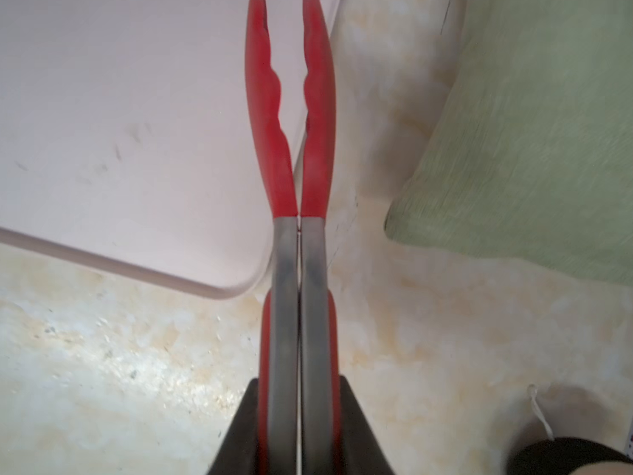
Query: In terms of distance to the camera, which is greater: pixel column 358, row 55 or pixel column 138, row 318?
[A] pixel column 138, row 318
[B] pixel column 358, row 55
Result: B
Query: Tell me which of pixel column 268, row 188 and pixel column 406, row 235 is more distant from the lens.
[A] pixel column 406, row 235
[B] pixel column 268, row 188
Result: A
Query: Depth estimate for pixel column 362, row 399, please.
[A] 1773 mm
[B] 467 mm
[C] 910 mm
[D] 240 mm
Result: D
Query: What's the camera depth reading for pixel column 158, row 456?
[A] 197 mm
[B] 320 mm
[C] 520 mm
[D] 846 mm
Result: A
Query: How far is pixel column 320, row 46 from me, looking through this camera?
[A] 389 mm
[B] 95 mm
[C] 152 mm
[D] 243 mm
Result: B
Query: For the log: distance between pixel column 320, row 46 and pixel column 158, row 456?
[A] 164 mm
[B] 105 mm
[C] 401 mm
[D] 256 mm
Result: D
